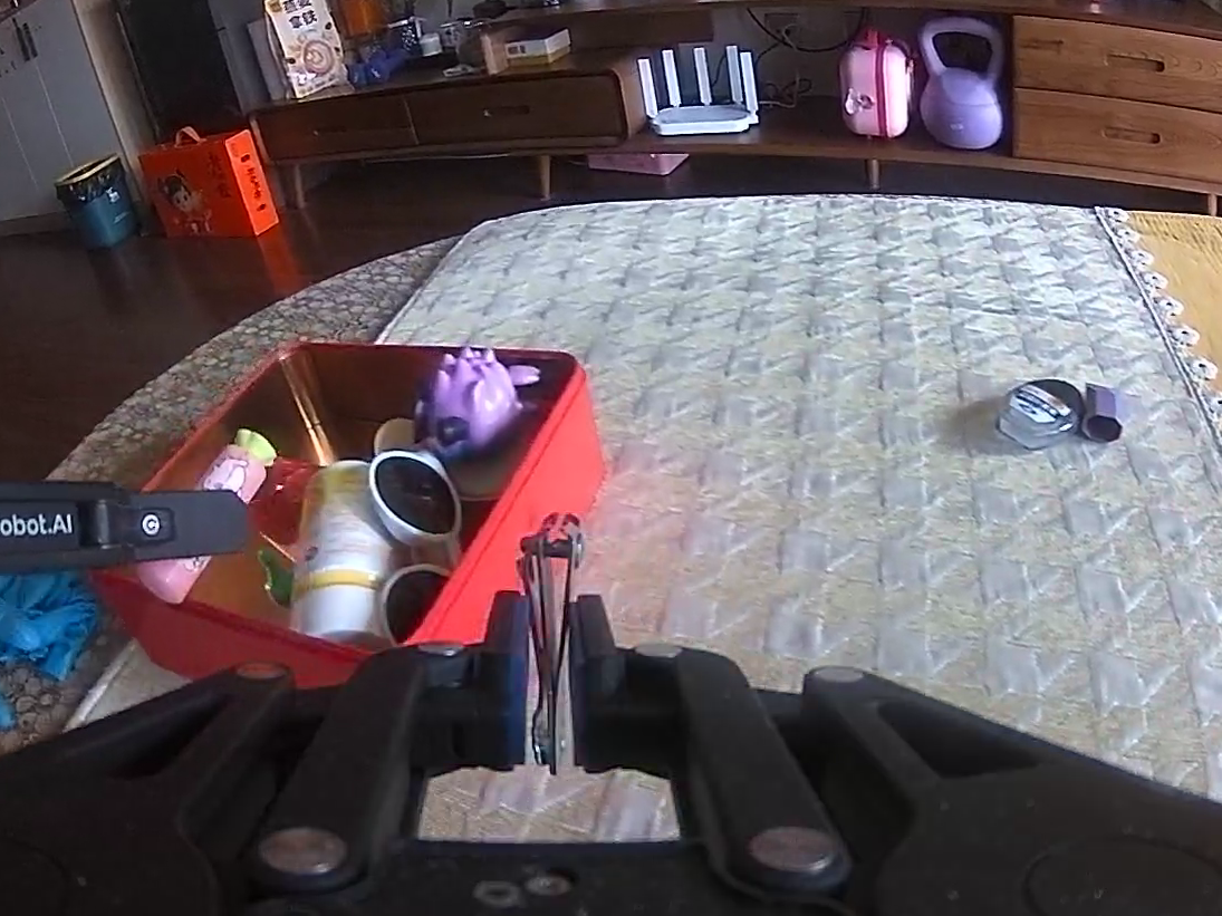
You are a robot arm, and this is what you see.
Question: What would you say the width of the purple spiky toy is?
Answer: 4.2 cm

Question: I want to know how far the purple spiky toy is from the camera.
Answer: 35.9 cm

